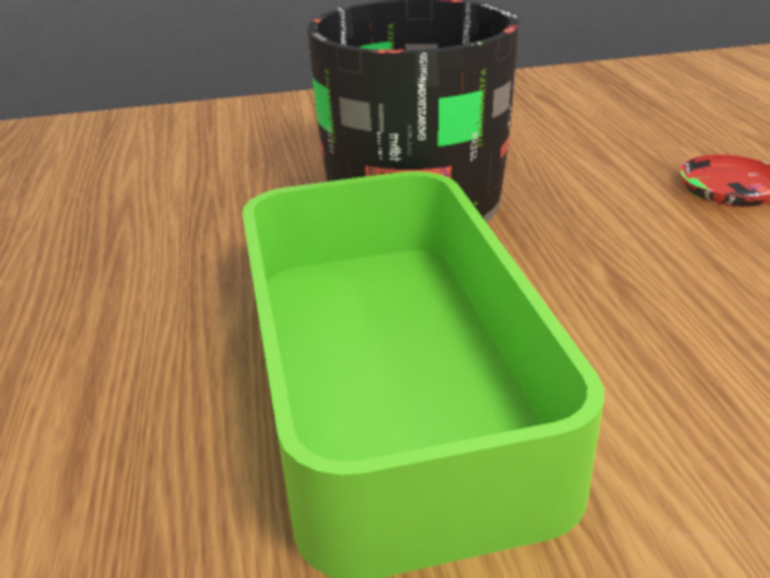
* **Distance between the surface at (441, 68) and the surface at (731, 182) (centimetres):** 20.5
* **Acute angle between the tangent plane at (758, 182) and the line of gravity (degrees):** 89
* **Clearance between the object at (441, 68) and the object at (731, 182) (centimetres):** 10.5
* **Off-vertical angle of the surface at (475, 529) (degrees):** 0
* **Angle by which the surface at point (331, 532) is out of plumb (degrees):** 0
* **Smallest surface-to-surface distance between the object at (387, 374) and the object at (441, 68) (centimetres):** 0.9
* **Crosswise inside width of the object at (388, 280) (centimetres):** 9.1
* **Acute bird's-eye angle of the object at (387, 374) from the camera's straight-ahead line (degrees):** 12
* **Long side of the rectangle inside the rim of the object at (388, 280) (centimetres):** 17.7
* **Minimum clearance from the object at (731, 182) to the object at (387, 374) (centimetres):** 15.6
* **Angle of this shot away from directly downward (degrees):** 57
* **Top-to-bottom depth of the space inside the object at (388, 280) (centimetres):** 4.2
